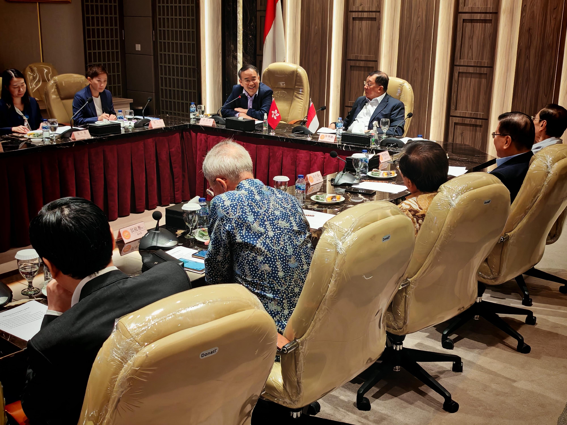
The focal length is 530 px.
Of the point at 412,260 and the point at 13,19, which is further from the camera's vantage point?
the point at 13,19

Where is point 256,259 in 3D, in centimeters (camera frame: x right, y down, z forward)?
(-9, 15, 170)

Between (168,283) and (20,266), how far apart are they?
0.76m

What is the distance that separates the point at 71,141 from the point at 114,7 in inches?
179

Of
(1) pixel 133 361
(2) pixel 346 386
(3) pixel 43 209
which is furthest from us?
(2) pixel 346 386

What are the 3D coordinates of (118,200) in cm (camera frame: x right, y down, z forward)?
(-132, -10, 428)

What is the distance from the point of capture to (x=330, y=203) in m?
2.73

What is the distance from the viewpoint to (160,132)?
444cm

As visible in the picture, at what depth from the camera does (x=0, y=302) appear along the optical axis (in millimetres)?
1615

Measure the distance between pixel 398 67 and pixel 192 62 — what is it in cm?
281

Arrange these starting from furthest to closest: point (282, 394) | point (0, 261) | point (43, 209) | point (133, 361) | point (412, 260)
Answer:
1. point (0, 261)
2. point (412, 260)
3. point (282, 394)
4. point (43, 209)
5. point (133, 361)

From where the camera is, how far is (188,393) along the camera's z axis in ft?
3.18

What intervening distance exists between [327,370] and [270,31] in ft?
17.4

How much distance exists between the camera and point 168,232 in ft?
7.38

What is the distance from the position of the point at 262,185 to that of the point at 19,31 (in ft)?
20.3

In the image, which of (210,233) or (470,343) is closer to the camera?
(210,233)

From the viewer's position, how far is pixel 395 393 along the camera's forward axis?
2254 millimetres

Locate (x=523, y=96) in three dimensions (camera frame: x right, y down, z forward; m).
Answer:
(2.32, -1.12, 5.15)

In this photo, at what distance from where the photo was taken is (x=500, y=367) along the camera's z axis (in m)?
2.47

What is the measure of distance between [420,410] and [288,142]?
2.39m

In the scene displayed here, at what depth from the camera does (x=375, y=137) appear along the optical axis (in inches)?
154

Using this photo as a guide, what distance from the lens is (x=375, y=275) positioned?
1483mm

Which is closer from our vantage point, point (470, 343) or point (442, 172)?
point (442, 172)
